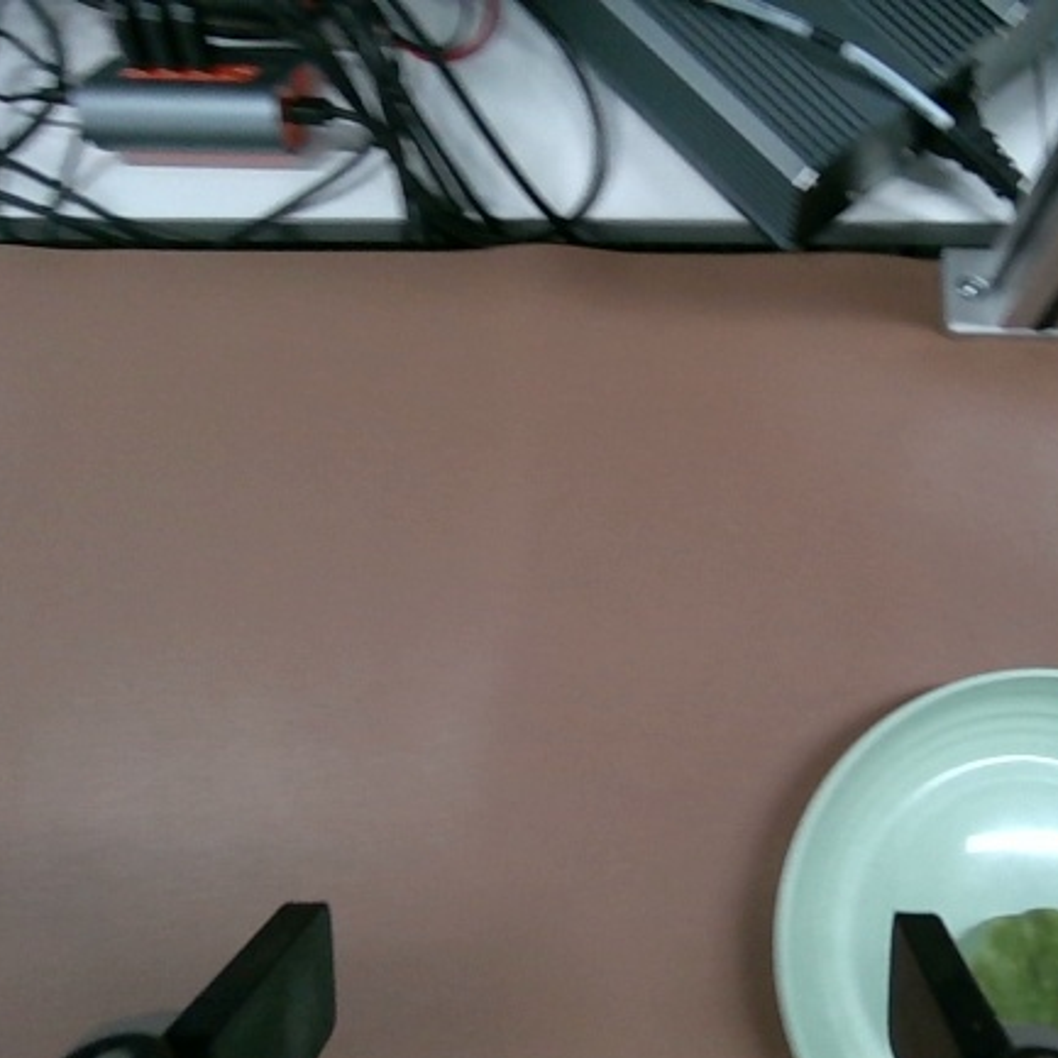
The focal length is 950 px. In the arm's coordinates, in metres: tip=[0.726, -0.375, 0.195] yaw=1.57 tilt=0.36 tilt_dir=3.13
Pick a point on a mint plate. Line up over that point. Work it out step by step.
Mint plate: at (861, 834)
Where the gripper would land: (648, 902)
Gap right in the image ≈ 0.080 m
Gap up in the image ≈ 0.022 m
Image right, in the arm's axes = (cos(yaw), sin(yaw)) = (cos(1.57), sin(1.57)) = (0.001, 1.000)
Image up, in the arm's axes = (-sin(yaw), cos(yaw)) = (-1.000, 0.001)
Move = gap right · image right + gap up · image up = 0.080 · (0.001, 1.000) + 0.022 · (-1.000, 0.001) = (-0.022, 0.080) m
Target = tip + move = (0.726, -0.375) + (-0.022, 0.080) = (0.704, -0.295) m
Distance to move = √((-0.022)² + 0.080²) = 0.083 m
Lined up already (within 0.02 m)? 0.083 ≥ 0.02, so no
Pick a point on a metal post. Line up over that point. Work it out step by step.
Metal post: at (1056, 269)
Where the gripper would land: (648, 902)
Gap right in the image ≈ 0.162 m
Gap up in the image ≈ 0.231 m
Image right, in the arm's axes = (cos(yaw), sin(yaw)) = (cos(1.57), sin(1.57)) = (0.001, 1.000)
Image up, in the arm's axes = (-sin(yaw), cos(yaw)) = (-1.000, 0.001)
Move = gap right · image right + gap up · image up = 0.162 · (0.001, 1.000) + 0.231 · (-1.000, 0.001) = (-0.231, 0.162) m
Target = tip + move = (0.726, -0.375) + (-0.231, 0.162) = (0.495, -0.213) m
Distance to move = √((-0.231)² + 0.162²) = 0.282 m
Lined up already (within 0.02 m)? 0.282 ≥ 0.02, so no
